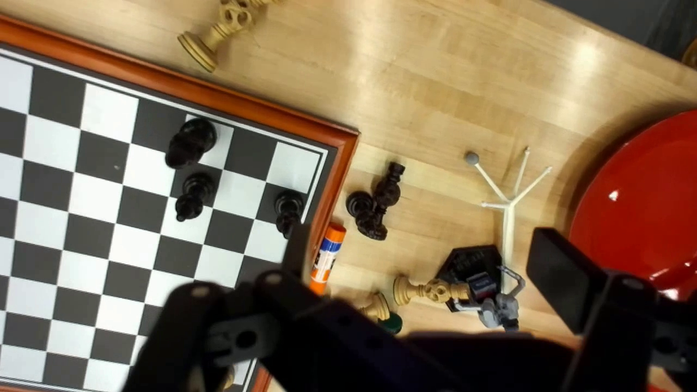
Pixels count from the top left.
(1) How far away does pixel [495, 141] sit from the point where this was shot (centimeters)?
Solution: 41.1 centimeters
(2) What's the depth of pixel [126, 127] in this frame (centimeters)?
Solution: 33.8 centimeters
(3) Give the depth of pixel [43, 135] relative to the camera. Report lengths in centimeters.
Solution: 33.2 centimeters
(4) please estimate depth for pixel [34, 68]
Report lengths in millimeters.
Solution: 314 millimeters
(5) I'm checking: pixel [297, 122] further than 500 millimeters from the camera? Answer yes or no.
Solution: no
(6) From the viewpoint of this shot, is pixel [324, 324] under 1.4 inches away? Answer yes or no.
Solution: no
